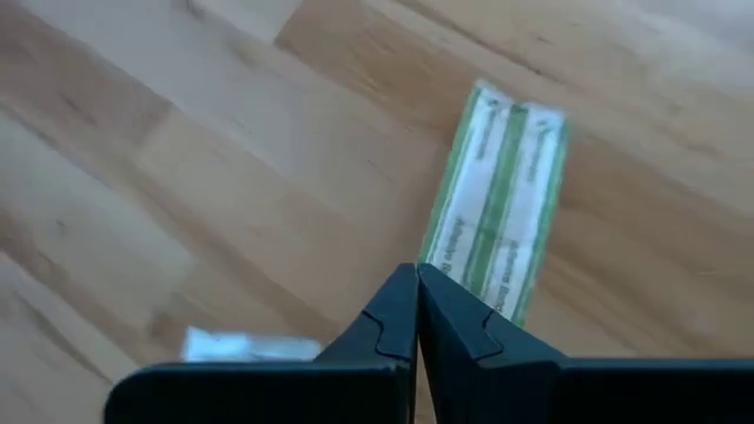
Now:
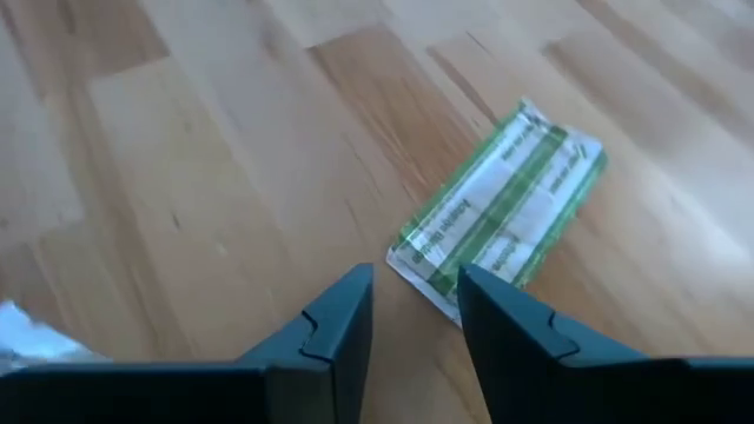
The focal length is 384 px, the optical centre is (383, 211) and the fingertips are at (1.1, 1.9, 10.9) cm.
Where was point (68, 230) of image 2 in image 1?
[195, 272]
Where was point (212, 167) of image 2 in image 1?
[258, 182]
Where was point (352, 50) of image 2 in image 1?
[308, 20]
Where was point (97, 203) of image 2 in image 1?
[196, 244]
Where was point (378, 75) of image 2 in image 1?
[341, 35]
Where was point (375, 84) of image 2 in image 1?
[343, 45]
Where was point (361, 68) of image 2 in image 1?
[323, 35]
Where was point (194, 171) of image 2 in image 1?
[248, 191]
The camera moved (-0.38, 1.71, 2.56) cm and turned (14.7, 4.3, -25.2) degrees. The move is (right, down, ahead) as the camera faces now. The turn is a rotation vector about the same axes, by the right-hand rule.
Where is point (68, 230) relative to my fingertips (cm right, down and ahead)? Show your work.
Same point in image 1: (195, 272)
Lens distortion: small
With the camera's turn undone = (195, 272) rotated by (-14.7, -4.3, 25.2) degrees = (117, 277)
Shift in x = 117 − 68 = 49 px
Pixels from centre = 117 − 383 = -266 px
Depth = (focal length × move right − pixels from centre × move ahead) ÷ shift = (384 × (-0.38) − (-266) × 2.56) ÷ 49 = (-145.92 − (-680.96)) ÷ 49 = 535.04 ÷ 49 = 10.9 cm
Right of the camera ≈ -9.1 cm
Down from the camera ≈ 0.5 cm
From the fingertips = (right, down, depth) − fingertips = (-9.1, 0.5, 10.9) − (1.1, 1.9, 10.9) = (-10.2, -1.4, 0.0) cm
Between the fingers? no
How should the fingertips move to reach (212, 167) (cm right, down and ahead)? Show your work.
Same point in image 1: (258, 182)
Lens distortion: small
With the camera's turn undone = (258, 182) rotated by (-14.7, -4.3, 25.2) degrees = (230, 220)
Shift in y = 220 − 167 = 53 px
Pixels from centre = 220 − 211 = 9 px
Depth = (focal length × move down − pixels from centre × move ahead) ÷ shift = (384 × 1.71 − 9 × 2.56) ÷ 53 = (656.64 − 23.04) ÷ 53 = 633.6 ÷ 53 = 12.0 cm
Right of the camera = (x − centre x) × depth ÷ focal length = (212 − 383) × 12.0 ÷ 384 = -5.3 cm
Down from the camera = (y − centre y) × depth ÷ focal length = (167 − 211) × 12.0 ÷ 384 = -1.4 cm
From the fingertips = (right, down, depth) − fingertips = (-5.3, -1.4, 12.0) − (1.1, 1.9, 10.9) = (-6.4, -3.3, 1.1) cm
Between the fingers? no
